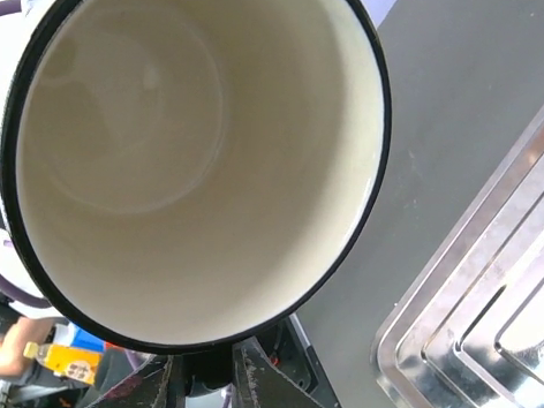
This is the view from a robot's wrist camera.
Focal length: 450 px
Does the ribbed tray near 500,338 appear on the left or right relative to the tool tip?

Right

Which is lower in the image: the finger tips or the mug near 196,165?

The finger tips

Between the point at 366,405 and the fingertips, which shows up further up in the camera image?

The fingertips

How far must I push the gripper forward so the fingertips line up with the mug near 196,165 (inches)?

1.7 inches

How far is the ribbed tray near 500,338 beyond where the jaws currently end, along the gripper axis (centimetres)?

9.2 centimetres

